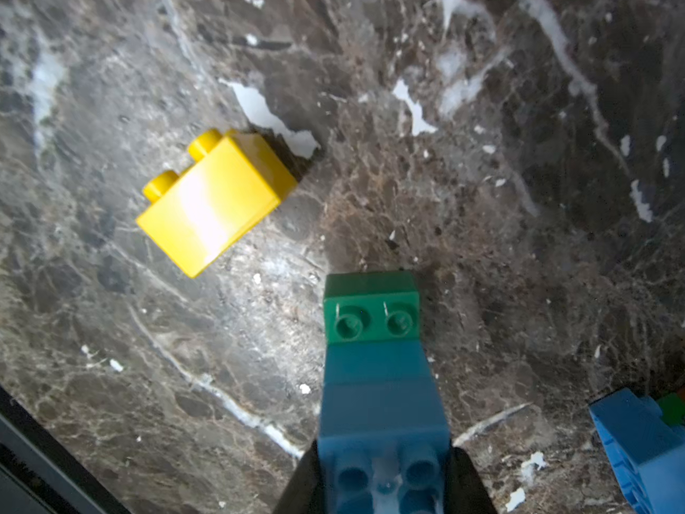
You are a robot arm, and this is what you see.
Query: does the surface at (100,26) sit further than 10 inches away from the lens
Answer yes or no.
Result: No
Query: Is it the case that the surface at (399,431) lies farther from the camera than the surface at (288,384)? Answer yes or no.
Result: No
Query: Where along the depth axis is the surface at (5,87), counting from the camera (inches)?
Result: 4.6
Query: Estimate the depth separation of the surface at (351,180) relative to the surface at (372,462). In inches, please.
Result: 1.5
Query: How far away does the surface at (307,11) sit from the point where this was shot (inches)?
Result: 4.2
